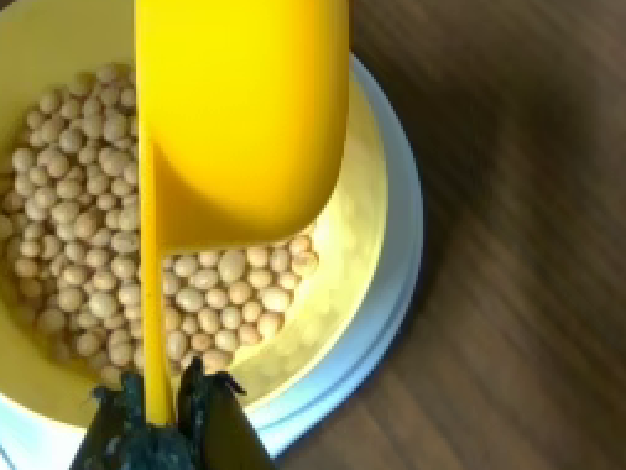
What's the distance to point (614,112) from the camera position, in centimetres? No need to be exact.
29 centimetres
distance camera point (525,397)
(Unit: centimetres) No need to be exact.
27 centimetres
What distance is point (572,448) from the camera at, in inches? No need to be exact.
11 inches
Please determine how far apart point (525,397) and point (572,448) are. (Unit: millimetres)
19 millimetres
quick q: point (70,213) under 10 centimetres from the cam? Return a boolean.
false
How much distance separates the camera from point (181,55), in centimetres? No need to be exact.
10 centimetres
